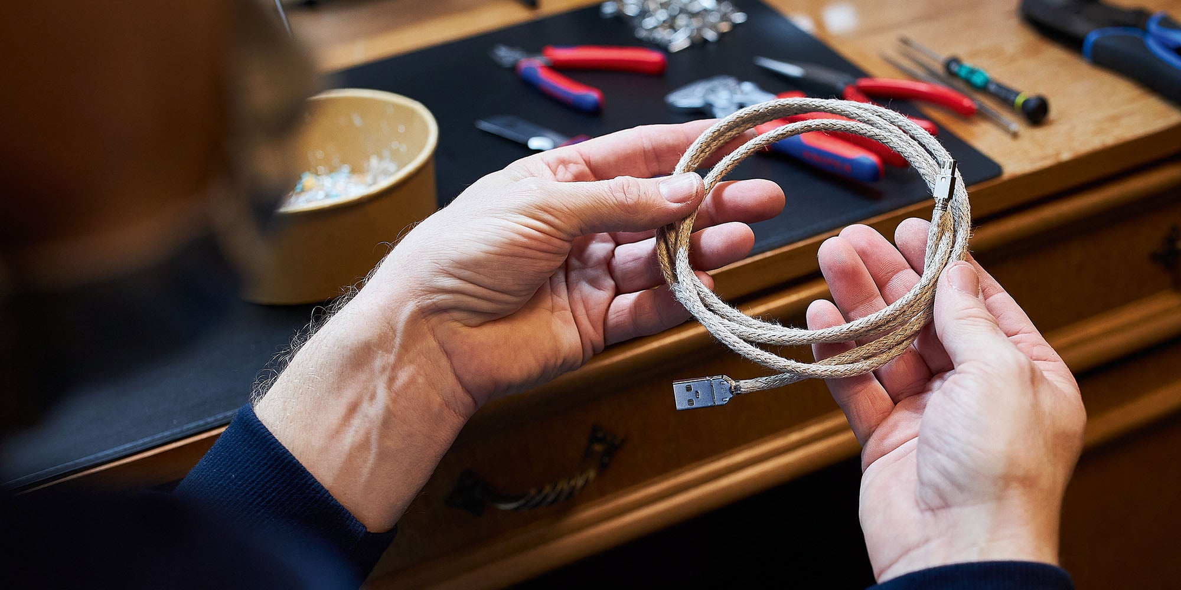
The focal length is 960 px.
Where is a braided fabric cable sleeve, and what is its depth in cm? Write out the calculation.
Location: (864, 329)
Edge pixels: (678, 407), (921, 128)
Apparent size = √((921 - 678)² + (407 - 128)²) = 370 px
Real size ≈ 15.8 cm
Depth = focal length × real size / apparent size = 960 × 15.8 / 370 = 41.0 cm
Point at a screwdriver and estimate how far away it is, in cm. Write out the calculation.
Location: (986, 82)
Edge pixels: (899, 36), (1045, 114)
Apparent size = √((1045 - 899)² + (114 - 36)²) = 166 px
Real size ≈ 9.6 cm
Depth = focal length × real size / apparent size = 960 × 9.6 / 166 = 55.5 cm
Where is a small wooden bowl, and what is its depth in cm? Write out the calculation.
Location: (354, 220)
Edge pixels: (283, 303), (406, 98)
Apparent size = √((406 - 283)² + (303 - 98)²) = 239 px
Real size ≈ 11.5 cm
Depth = focal length × real size / apparent size = 960 × 11.5 / 239 = 46.2 cm
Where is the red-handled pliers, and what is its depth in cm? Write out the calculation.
Location: (873, 88)
Edge pixels: (754, 62), (974, 110)
Apparent size = √((974 - 754)² + (110 - 62)²) = 225 px
Real size ≈ 13.0 cm
Depth = focal length × real size / apparent size = 960 × 13.0 / 225 = 55.5 cm
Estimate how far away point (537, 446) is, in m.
0.487
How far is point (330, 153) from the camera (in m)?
0.549
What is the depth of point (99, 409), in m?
0.434
